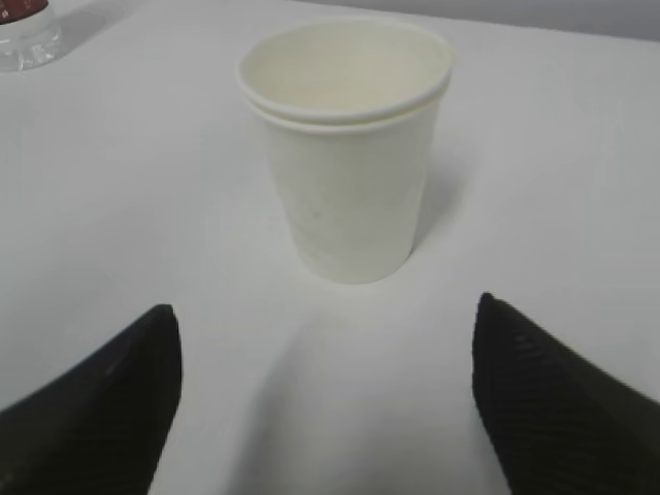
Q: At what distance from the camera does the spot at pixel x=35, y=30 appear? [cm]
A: 38.5 centimetres
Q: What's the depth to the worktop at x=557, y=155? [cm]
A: 27.4 centimetres
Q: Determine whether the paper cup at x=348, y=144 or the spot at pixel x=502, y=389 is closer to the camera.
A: The spot at pixel x=502, y=389
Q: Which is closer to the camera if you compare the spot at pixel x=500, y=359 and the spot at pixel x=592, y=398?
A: The spot at pixel x=592, y=398
